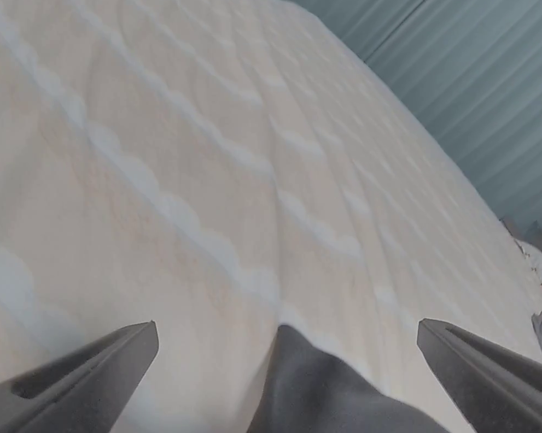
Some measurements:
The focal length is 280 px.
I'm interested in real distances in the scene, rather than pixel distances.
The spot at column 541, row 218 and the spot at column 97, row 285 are 228.8 centimeters apart.
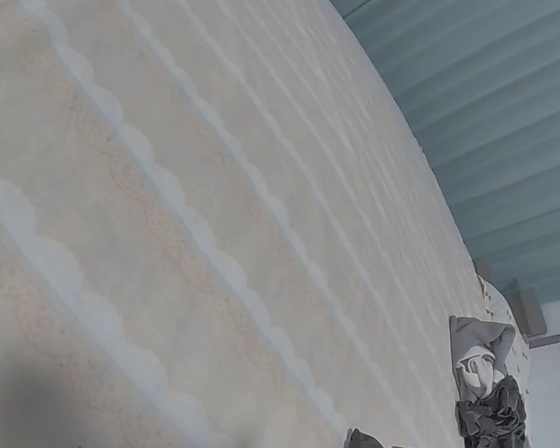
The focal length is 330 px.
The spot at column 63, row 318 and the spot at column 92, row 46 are 16.1 centimeters apart.
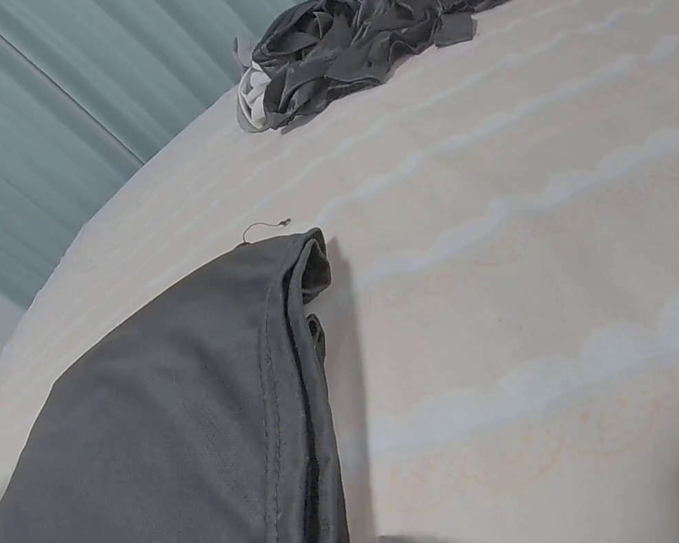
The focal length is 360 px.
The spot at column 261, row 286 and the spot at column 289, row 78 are 29.6 centimeters apart.
